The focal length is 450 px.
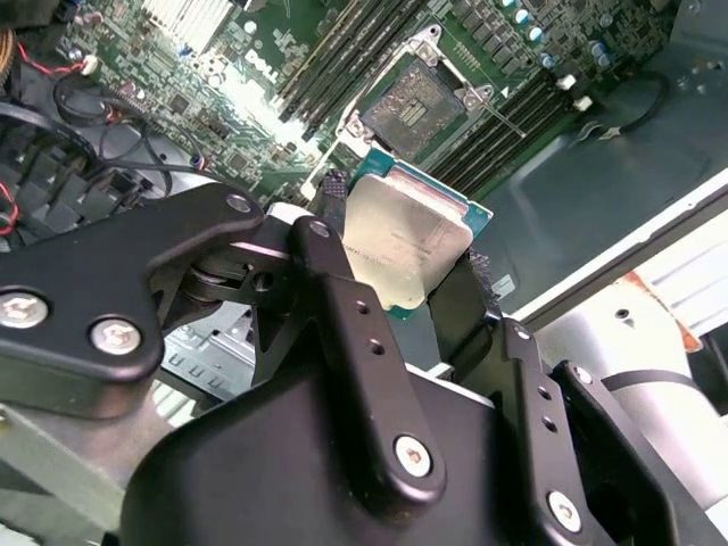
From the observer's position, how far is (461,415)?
8.4cm

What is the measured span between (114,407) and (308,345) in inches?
1.57

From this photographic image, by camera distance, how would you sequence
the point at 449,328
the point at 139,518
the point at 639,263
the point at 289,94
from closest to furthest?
the point at 139,518 → the point at 449,328 → the point at 639,263 → the point at 289,94

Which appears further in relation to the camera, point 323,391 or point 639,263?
point 639,263

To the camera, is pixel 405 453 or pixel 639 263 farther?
pixel 639 263

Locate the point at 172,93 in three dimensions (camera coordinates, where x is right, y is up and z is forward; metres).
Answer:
(-0.140, 0.131, 0.330)

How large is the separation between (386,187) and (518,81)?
0.228 meters

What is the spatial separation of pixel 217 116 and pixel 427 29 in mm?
163

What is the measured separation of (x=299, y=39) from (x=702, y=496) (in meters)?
0.410

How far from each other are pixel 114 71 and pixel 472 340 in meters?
0.330

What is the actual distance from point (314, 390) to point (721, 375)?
560 millimetres

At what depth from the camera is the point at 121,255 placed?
0.075 meters

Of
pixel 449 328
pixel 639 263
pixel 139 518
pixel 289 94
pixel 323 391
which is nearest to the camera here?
pixel 139 518

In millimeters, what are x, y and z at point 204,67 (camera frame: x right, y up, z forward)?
(-112, 145, 319)

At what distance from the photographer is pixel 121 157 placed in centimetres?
34.5

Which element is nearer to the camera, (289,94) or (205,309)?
(205,309)

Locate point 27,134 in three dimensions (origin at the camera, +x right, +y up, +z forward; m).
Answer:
(-0.208, 0.085, 0.278)

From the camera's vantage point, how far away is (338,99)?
12.74 inches

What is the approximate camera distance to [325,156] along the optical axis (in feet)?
1.155

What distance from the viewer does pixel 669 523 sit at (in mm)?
80

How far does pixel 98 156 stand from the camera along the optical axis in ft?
1.018

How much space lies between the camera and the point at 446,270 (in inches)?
6.09

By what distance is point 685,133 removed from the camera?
0.241 m
